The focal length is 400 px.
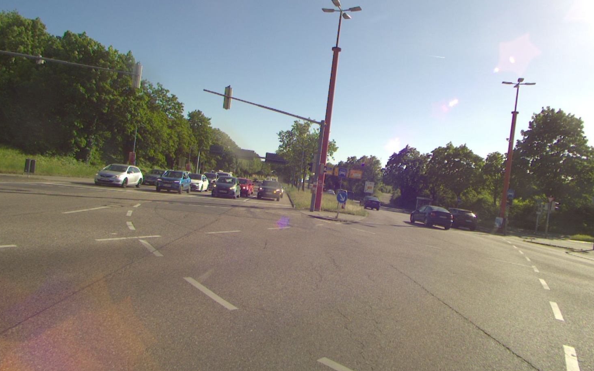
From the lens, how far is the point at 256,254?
27.3 feet

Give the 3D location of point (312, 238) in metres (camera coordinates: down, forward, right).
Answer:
(1.54, 12.07, 0.48)

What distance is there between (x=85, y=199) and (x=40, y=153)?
26.5 m

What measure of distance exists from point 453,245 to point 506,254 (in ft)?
6.69

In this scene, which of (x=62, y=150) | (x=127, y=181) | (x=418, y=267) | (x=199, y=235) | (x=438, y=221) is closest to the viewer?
(x=418, y=267)

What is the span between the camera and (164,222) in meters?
12.0

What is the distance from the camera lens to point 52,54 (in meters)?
41.9

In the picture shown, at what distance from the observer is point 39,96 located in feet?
126

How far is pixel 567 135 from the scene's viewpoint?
143 ft

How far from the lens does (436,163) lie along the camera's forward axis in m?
63.8

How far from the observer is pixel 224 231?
451 inches

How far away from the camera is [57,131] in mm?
39300

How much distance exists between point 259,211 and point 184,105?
52.5 m

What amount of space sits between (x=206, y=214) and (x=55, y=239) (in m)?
8.15

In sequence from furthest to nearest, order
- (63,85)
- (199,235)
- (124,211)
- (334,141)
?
(334,141), (63,85), (124,211), (199,235)

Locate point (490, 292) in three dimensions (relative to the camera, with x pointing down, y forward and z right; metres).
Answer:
(1.94, 7.28, 3.64)

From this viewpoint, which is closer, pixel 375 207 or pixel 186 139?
pixel 375 207

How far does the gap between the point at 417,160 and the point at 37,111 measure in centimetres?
6016

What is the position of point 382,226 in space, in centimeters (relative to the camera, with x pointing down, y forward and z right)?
(209, 2062, 448)

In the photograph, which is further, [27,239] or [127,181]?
[127,181]

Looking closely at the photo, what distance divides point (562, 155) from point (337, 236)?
4194 cm

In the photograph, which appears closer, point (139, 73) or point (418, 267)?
point (418, 267)

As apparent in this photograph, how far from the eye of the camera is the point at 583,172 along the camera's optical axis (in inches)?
1628
